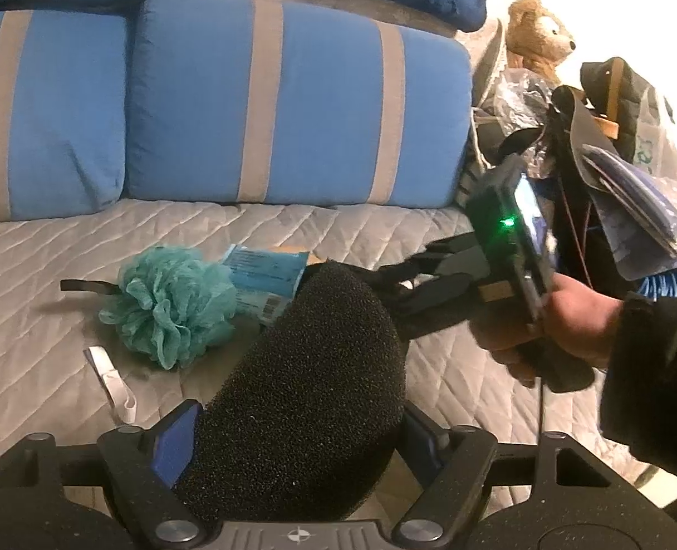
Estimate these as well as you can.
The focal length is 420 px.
**Question:** camera to the point at (x=495, y=90) distance pls
A) 75 cm B) 26 cm C) 44 cm D) 15 cm
**Answer:** A)

**Question:** When you look at this picture and think about how far things are from the camera, which would you say is nearer, the point at (x=495, y=339) or the point at (x=407, y=101)?
A) the point at (x=407, y=101) B) the point at (x=495, y=339)
**Answer:** B)

**Question:** Based on this photo, what's the distance between the point at (x=495, y=90) and the point at (x=407, y=101)?
A) 24 cm B) 48 cm C) 97 cm D) 196 cm
**Answer:** A)

**Question:** Which sits further from the lens, the point at (x=213, y=52) or the point at (x=606, y=92)?
A) the point at (x=606, y=92) B) the point at (x=213, y=52)
**Answer:** A)

**Question:** How far is the point at (x=113, y=118) from the point at (x=251, y=74)?
A) 36 cm B) 21 cm
**Answer:** B)

